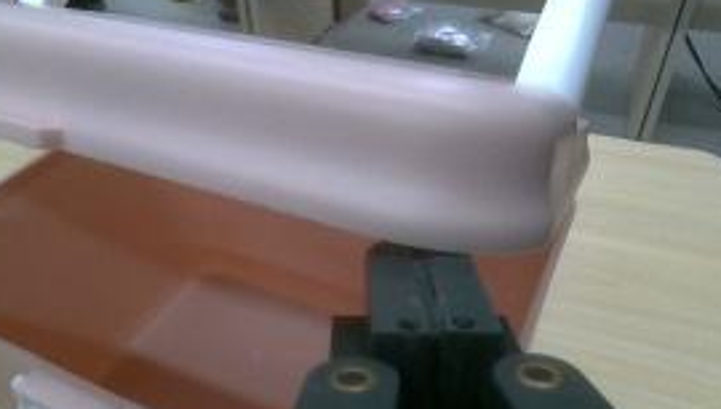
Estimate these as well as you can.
[request] Could you check which is nearer to the camera, the surface at [372, 330] or the surface at [695, 73]?
[reply] surface at [372, 330]
[request] What's the distance from my viewpoint to the surface at [460, 233]? (in cm) Number only.
[reply] 9.1
[request] I want to know how far the surface at [372, 330] is from the surface at [383, 49]. (in cm) Number only.
[reply] 209.0
[request] camera to the surface at [113, 260] distance pls
(in cm) Number only.
[reply] 29.9
[request] Guess how far the surface at [634, 113] is from the lens. (in cm) Number only.
[reply] 159.6
[request] What's the camera's distance to the surface at [73, 338]? (in cm) Number only.
[reply] 28.3
[request] How far away does the surface at [383, 49] sit from the point where this was shot? (in cm) Number only.
[reply] 208.9
[request] The surface at [113, 260] is how far from the surface at [73, 338]? (in cm) Number only.
[reply] 4.3
